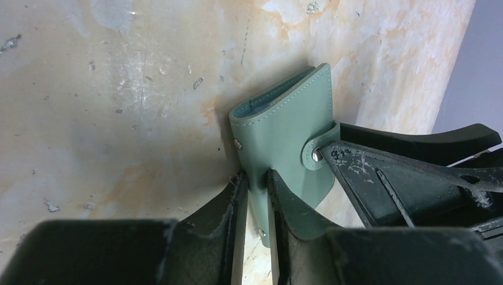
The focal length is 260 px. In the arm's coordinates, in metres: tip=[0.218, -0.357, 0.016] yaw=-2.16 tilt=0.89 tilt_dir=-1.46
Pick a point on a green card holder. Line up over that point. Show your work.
Green card holder: pixel (279, 131)
Going straight down, the gripper lands at: (255, 175)
Error right in the image ≈ 0.010 m
Error up in the image ≈ 0.027 m
Image right, in the arm's axes = (cos(yaw), sin(yaw)) = (cos(-2.16), sin(-2.16)) = (-0.556, -0.831)
Image up, in the arm's axes = (-sin(yaw), cos(yaw)) = (0.831, -0.556)
Move = error right * image right + error up * image up = 0.010 * (-0.556, -0.831) + 0.027 * (0.831, -0.556) = (0.017, -0.023) m
New position = tip + move = (0.218, -0.357) + (0.017, -0.023) = (0.235, -0.380) m
Length of the move = sqrt(0.017^2 + (-0.023)^2) = 0.029 m
Lined up already (within 0.02 m)? 0.029 >= 0.02, so no
